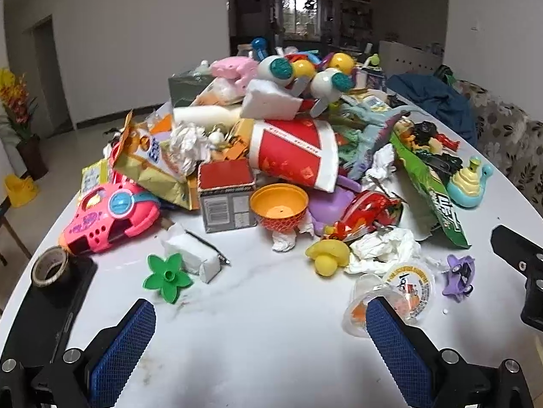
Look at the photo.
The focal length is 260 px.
A person stands in front of the camera, facing it. Which of their hands, left or right, is nearer to the pink toy?
Answer:
Right.
If you trim the photo inward from its right edge, which gets cut off first, the red paper cup or the pink toy?
Answer:
The red paper cup.
When a scanner sweeps this picture from top to bottom, does it reach the pink toy later than the red paper cup?
Answer:
Yes.
